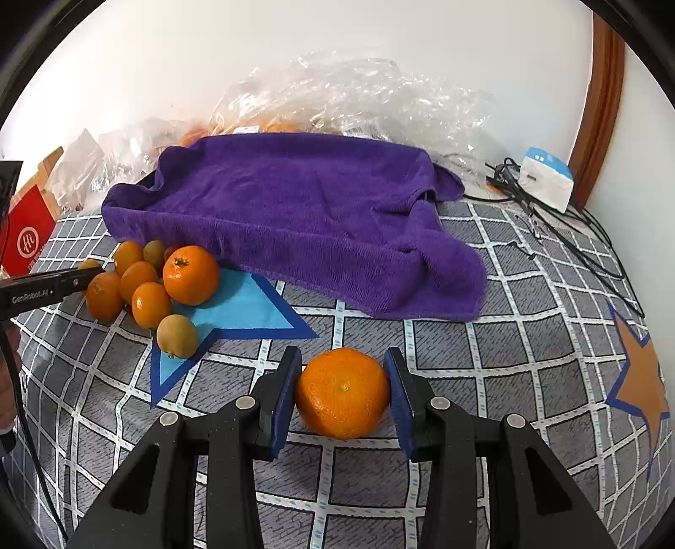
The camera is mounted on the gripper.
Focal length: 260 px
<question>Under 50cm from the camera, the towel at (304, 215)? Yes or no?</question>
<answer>Yes.</answer>
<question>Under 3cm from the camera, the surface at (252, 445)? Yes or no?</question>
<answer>No.</answer>
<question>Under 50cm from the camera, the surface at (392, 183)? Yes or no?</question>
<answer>Yes.</answer>
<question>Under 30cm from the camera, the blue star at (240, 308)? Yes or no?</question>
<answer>Yes.</answer>
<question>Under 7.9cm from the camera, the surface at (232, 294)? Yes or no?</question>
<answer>No.</answer>
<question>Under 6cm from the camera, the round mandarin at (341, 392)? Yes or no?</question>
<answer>No.</answer>
